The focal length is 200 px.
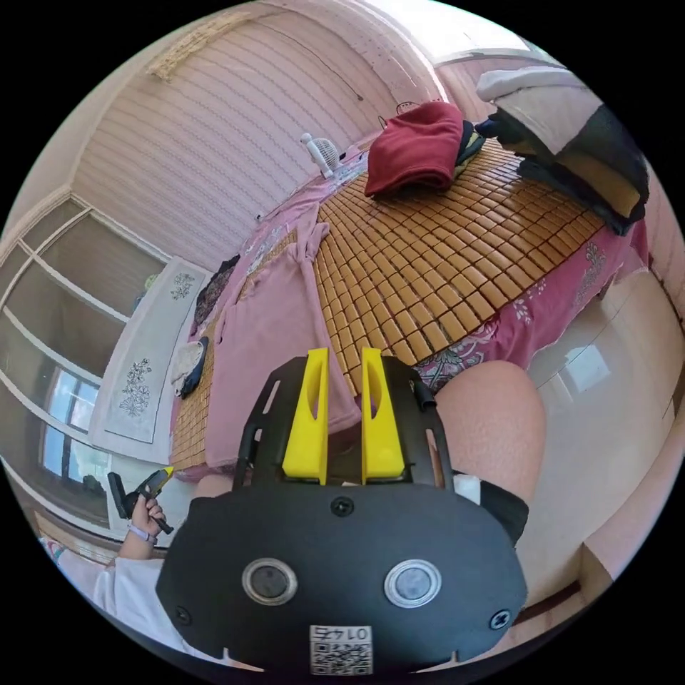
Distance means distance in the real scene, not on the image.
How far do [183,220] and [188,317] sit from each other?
3.500ft

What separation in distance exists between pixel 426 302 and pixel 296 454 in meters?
0.28

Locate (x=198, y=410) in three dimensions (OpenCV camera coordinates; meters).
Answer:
(-0.612, 0.257, 0.692)

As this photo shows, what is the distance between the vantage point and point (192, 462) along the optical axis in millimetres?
600

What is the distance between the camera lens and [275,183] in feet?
4.84

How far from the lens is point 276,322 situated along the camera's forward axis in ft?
1.71

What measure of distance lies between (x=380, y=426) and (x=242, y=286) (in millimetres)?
1094

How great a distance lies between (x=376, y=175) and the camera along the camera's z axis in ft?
1.35

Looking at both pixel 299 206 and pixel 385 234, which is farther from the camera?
pixel 299 206

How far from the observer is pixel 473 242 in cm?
26.8

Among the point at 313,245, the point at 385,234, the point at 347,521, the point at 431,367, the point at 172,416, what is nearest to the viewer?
the point at 347,521

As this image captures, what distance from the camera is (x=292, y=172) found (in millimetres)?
1437

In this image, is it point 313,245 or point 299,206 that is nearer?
point 313,245

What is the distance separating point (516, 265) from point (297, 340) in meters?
0.43

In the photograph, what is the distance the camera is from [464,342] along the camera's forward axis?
25.2 centimetres

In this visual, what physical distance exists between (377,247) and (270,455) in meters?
0.45

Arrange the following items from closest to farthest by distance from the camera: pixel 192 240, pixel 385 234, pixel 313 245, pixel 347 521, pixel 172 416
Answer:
1. pixel 347 521
2. pixel 385 234
3. pixel 313 245
4. pixel 172 416
5. pixel 192 240

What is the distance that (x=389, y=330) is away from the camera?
30.5 cm

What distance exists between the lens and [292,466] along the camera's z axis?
59 millimetres

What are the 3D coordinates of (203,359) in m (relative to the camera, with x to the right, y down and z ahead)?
(-0.712, 0.050, 0.867)

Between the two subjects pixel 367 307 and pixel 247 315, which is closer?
pixel 367 307

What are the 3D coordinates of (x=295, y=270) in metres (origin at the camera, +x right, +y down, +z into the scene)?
(-0.151, -0.243, 0.586)

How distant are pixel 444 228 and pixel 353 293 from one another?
22.4 cm
